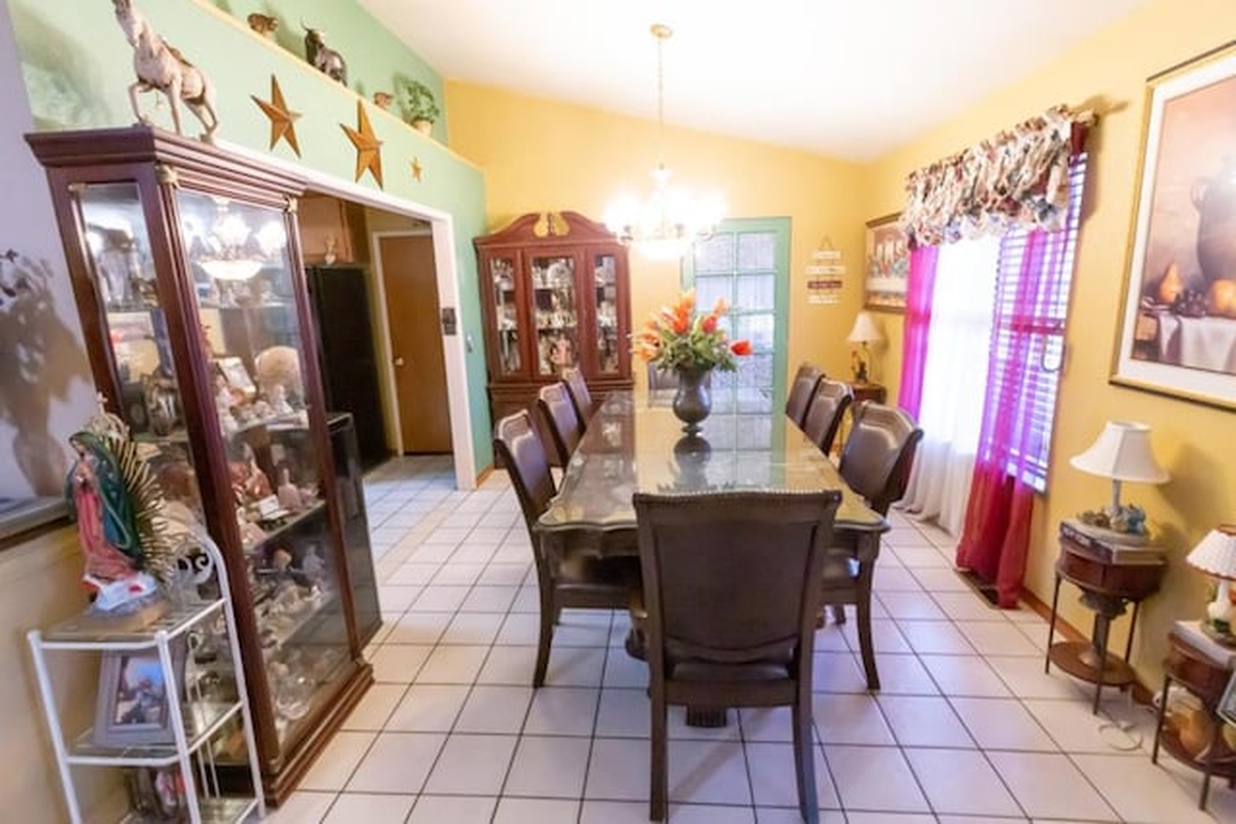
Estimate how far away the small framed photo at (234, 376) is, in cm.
173.0
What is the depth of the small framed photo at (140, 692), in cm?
142.4
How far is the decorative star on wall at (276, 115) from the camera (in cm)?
227.3
